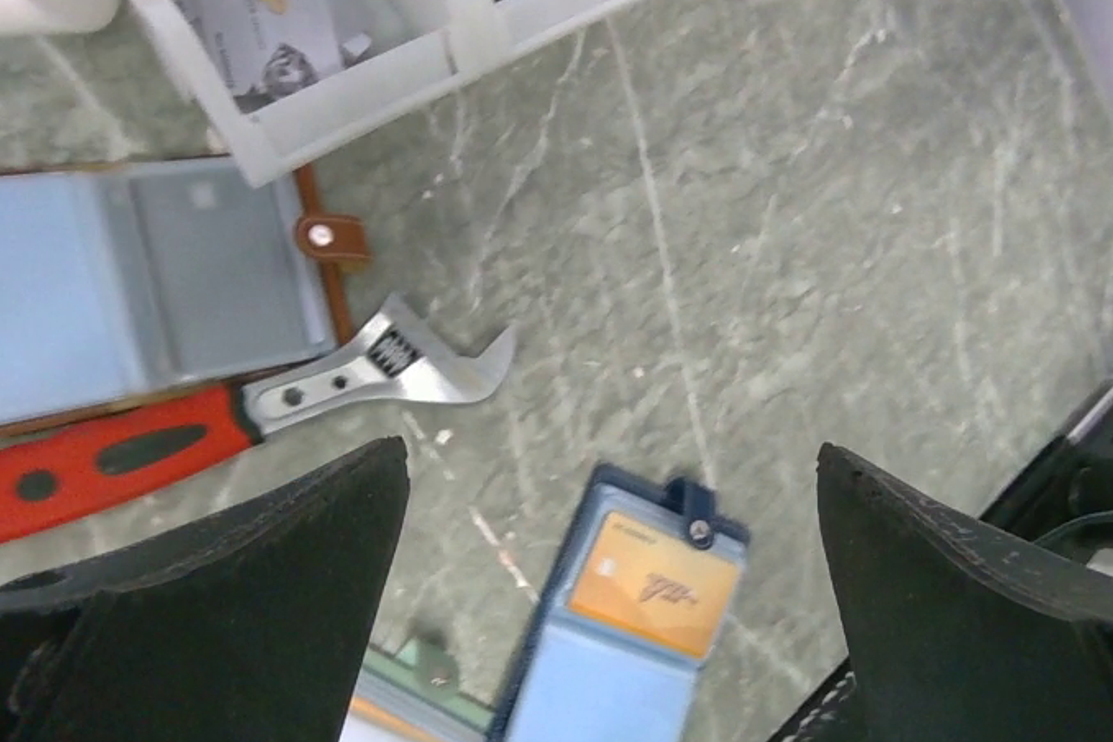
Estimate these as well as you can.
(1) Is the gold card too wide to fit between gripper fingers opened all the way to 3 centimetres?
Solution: Yes.
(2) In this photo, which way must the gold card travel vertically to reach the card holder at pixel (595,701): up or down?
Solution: Down.
